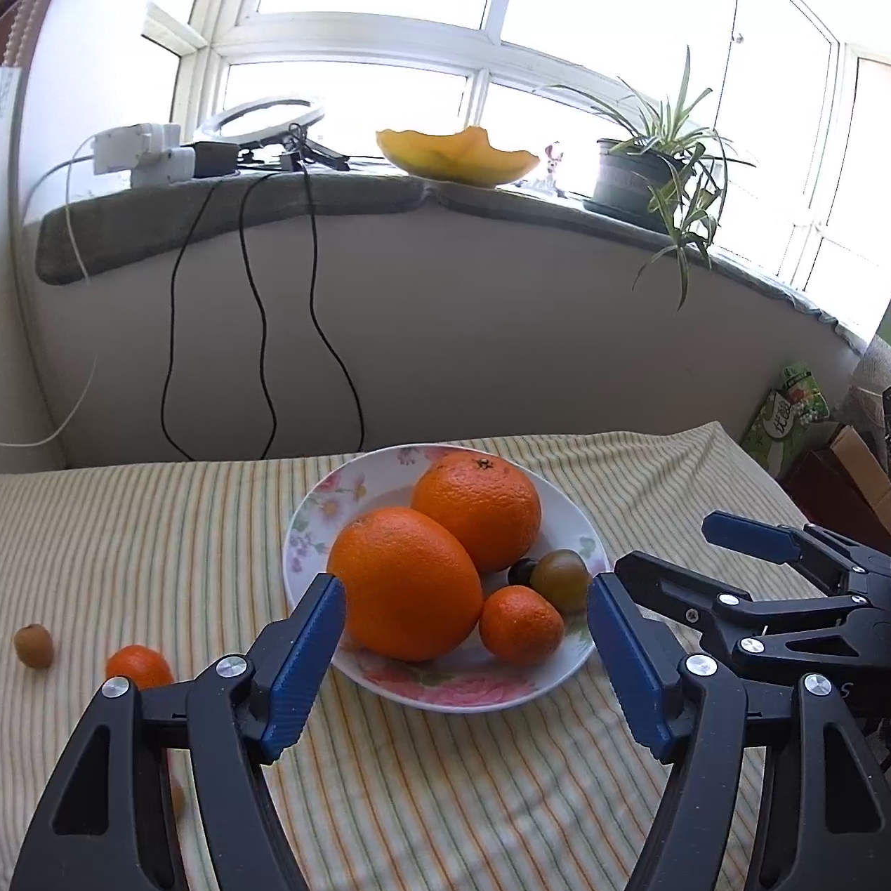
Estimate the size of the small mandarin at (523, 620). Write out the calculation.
True size ~ 3.3 cm
Opposite edges: (491, 654), (545, 599)
Size in the image = sqrt((545 - 491)**2 + (654 - 599)**2) = 77 px
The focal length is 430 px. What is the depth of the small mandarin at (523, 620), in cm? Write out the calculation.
Depth = focal length * true size / size in the image = 430 * 3.3 / 77 = 18.4 cm
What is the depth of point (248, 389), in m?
0.400
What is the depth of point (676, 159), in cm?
37.2
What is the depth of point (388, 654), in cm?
17.0
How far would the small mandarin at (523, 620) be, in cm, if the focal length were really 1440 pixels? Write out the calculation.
Depth = focal length * true size / size in the image = 1440 * 3.3 / 77 = 61.7 cm
